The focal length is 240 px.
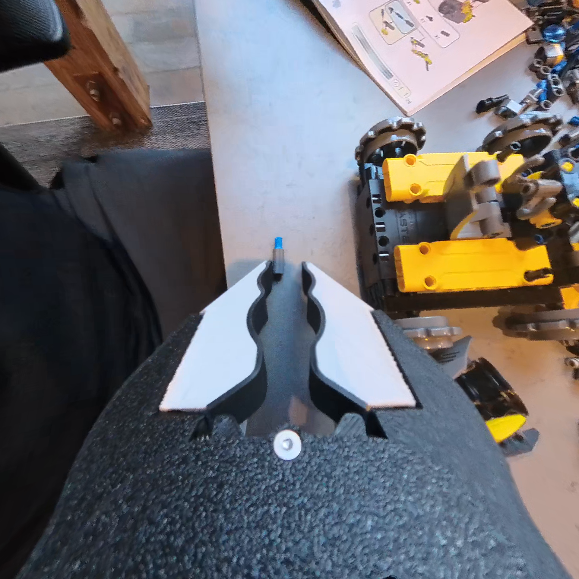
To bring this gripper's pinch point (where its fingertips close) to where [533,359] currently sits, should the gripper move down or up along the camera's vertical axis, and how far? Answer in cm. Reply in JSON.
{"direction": "down", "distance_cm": 5.7}

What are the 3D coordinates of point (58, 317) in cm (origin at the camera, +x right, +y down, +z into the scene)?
(-14.7, 1.8, 15.5)

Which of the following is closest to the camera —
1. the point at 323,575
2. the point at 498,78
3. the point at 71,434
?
the point at 323,575

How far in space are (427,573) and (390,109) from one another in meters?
0.231

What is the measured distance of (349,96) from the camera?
179 millimetres

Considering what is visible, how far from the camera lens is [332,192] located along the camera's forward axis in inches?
6.51

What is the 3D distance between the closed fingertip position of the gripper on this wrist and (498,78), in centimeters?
21.9

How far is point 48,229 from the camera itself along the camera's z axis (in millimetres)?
174

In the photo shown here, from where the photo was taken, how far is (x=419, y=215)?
12.9 centimetres

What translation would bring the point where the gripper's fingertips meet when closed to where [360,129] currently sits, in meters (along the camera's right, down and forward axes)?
(0.052, -0.101, 0.021)

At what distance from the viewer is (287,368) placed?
0.474 feet

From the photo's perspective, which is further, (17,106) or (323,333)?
(17,106)

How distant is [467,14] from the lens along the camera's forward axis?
18.9cm

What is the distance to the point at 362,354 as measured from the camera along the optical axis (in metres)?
0.078

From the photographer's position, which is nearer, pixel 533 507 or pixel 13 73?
pixel 533 507

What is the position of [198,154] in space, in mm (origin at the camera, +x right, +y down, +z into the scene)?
(-104, -154, 277)

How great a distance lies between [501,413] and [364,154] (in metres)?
0.150

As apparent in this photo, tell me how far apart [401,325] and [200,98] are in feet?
4.012

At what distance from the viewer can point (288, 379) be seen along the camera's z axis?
14.3 cm

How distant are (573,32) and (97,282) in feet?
1.352

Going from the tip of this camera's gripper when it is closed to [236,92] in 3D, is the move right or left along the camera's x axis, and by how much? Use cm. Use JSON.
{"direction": "left", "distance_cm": 3.8}

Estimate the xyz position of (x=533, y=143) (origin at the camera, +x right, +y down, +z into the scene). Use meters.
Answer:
(0.146, -0.087, 0.145)

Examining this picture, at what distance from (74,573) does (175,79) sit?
137.3 cm

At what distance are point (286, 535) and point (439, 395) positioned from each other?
0.050 meters

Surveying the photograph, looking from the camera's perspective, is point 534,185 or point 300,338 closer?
point 534,185

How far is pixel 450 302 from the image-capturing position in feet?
0.422

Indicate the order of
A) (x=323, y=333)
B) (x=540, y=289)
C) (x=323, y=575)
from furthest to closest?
(x=540, y=289), (x=323, y=333), (x=323, y=575)
